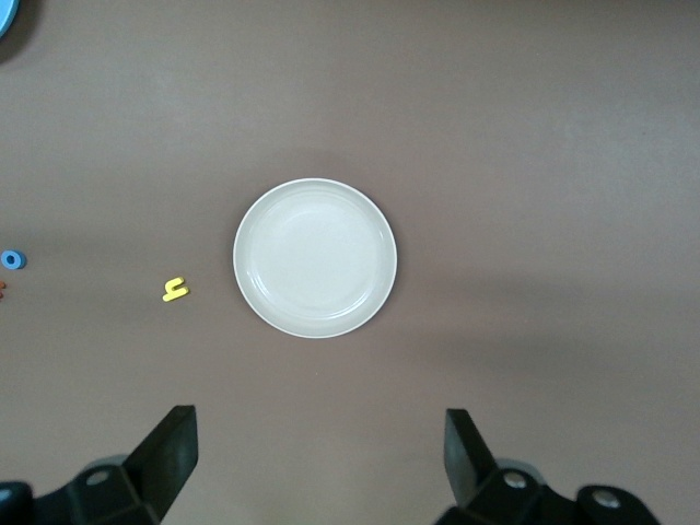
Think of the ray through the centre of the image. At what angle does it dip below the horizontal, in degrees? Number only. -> 78
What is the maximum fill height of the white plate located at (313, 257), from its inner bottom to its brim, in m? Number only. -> 0.018
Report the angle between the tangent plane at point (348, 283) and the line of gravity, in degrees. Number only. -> 88
